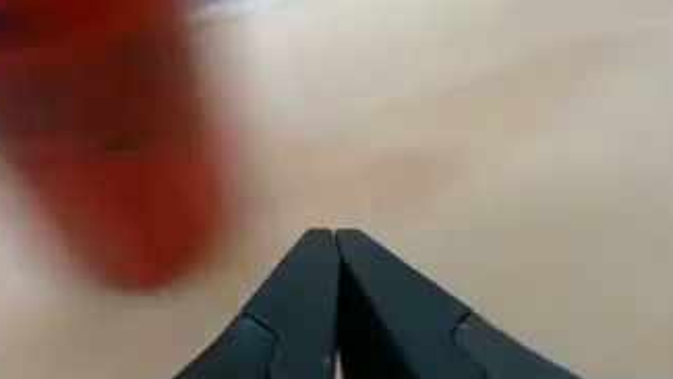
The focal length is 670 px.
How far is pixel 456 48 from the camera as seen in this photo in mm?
238

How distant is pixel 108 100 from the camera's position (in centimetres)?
12.1

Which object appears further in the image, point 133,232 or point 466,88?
point 466,88

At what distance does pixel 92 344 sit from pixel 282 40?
12.3cm

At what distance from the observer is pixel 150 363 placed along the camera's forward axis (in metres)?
0.18

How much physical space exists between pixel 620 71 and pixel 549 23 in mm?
30

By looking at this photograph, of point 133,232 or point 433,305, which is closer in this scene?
point 433,305

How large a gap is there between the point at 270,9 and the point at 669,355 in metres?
0.17

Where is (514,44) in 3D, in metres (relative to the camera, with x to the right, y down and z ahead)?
(0.062, -0.051, 0.240)

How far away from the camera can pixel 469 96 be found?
8.96 inches

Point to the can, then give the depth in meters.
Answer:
(54, 56), 0.106 meters

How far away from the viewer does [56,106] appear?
0.382 feet

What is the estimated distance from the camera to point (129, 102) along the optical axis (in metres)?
0.12

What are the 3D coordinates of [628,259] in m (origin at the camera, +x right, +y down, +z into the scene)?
(0.081, 0.019, 0.197)

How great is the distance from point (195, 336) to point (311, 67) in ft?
0.33

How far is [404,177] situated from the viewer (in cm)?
21.0

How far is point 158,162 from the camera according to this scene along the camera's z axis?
145mm

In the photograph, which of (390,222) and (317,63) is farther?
(317,63)
